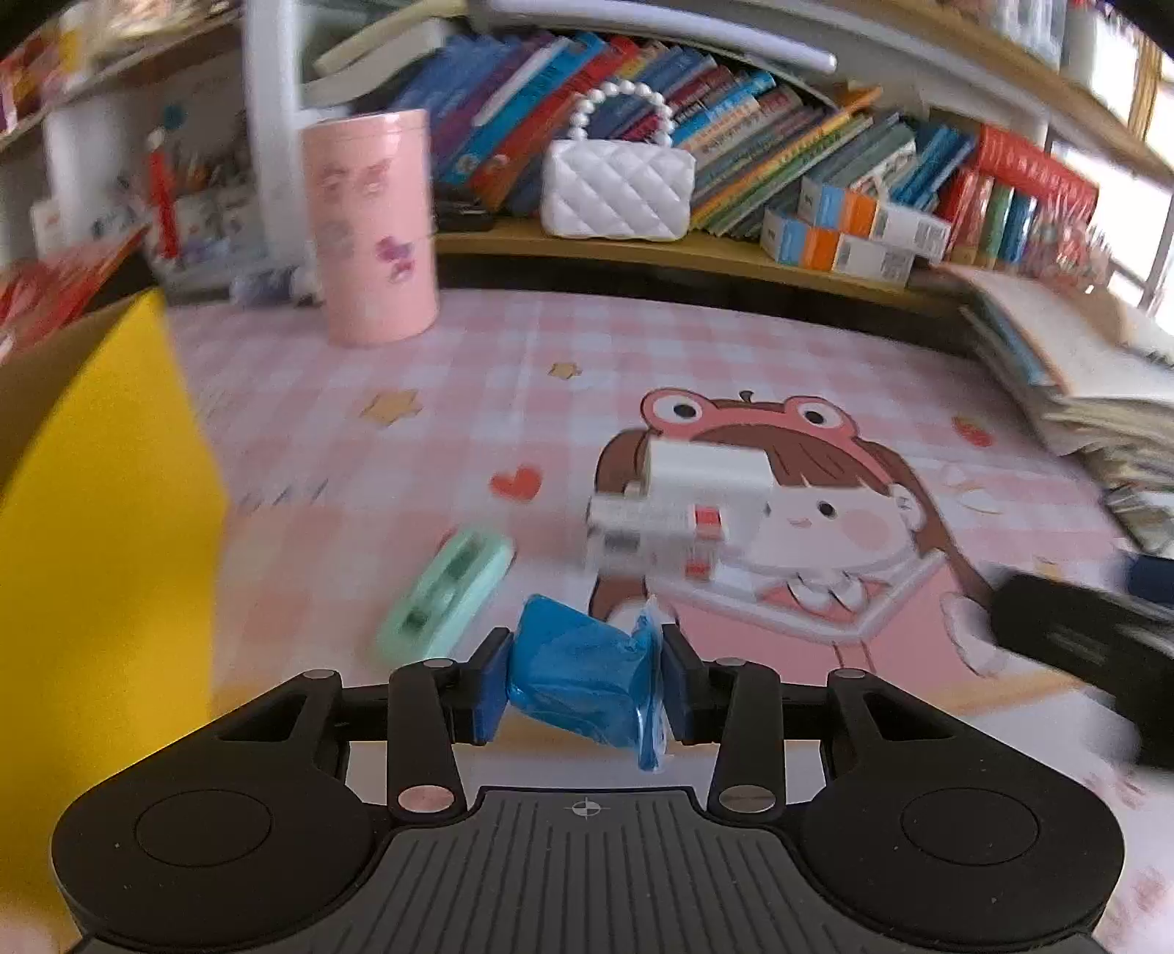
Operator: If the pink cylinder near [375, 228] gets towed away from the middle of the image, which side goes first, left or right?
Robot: left
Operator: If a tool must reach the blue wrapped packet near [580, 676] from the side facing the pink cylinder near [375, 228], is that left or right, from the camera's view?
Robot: left
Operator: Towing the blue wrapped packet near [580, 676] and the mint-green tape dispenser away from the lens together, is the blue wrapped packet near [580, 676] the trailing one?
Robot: yes
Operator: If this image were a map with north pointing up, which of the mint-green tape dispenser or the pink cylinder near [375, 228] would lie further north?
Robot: the pink cylinder
